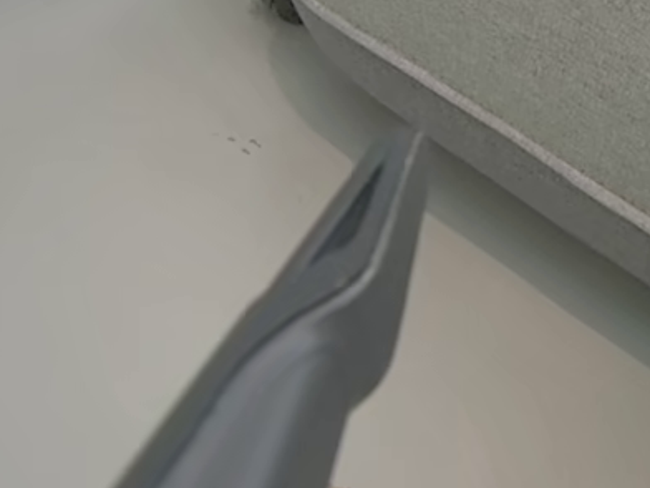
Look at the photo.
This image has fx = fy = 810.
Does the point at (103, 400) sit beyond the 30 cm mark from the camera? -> Yes.
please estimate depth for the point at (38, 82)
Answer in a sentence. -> Relative to the camera, the point at (38, 82) sits at a depth of 23.4 in.
